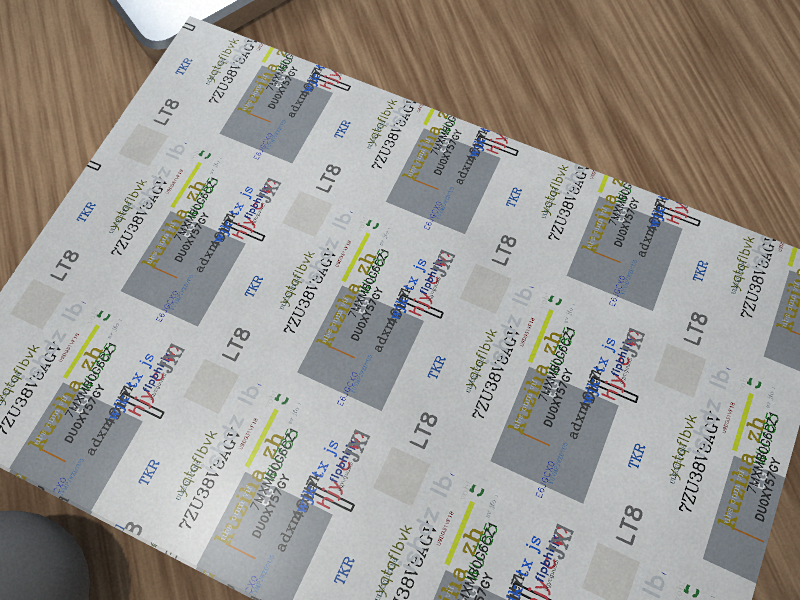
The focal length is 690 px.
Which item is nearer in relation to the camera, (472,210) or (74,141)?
(472,210)

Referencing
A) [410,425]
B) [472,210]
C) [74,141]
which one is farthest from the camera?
[74,141]

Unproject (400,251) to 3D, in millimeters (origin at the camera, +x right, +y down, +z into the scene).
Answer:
(0, -14, 198)

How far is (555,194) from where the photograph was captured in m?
0.203

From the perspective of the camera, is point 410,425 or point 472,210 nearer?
point 410,425

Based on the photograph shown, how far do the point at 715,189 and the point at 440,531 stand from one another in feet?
0.493

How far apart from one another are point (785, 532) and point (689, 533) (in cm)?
4.9

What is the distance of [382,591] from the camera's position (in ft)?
0.553

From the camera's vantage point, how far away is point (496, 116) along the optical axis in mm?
247

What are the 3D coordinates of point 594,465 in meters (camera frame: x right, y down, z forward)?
(0.050, 0.042, 0.178)

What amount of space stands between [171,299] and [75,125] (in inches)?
3.84

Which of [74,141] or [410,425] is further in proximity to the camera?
[74,141]

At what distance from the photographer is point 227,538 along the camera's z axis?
17.3 centimetres

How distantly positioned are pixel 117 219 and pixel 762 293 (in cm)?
18.5

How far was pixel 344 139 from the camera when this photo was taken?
0.211m

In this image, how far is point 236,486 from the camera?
177 mm

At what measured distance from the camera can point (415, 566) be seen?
170 mm

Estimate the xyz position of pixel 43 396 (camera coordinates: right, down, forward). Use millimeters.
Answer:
(-96, 26, 186)

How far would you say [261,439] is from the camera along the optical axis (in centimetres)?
18.1

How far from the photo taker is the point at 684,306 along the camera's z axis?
191 millimetres

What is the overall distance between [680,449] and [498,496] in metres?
0.049

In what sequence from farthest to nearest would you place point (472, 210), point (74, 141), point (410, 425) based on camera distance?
1. point (74, 141)
2. point (472, 210)
3. point (410, 425)

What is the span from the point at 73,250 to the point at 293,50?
11.2 centimetres
